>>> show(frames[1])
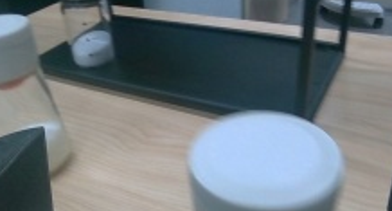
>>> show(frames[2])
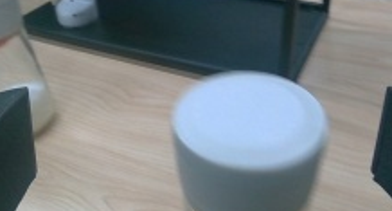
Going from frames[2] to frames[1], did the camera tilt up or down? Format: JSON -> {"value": "up"}
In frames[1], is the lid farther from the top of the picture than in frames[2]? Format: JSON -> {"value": "yes"}
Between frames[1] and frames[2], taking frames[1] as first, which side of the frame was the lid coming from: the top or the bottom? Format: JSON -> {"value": "the bottom"}
